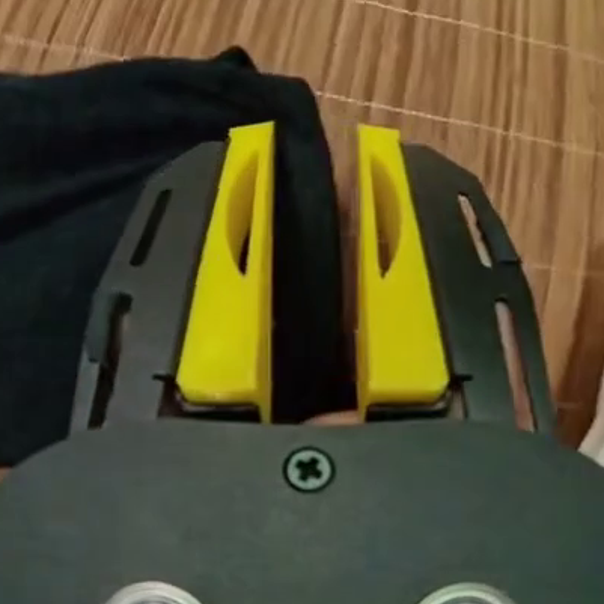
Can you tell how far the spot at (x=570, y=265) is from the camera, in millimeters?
around 202 millimeters
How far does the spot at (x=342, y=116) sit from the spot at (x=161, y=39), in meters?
around 0.111 meters
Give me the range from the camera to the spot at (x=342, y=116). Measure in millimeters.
around 195 millimeters
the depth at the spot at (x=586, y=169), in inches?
around 7.6 inches
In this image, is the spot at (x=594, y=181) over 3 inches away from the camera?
yes
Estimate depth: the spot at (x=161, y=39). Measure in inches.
around 7.6 inches
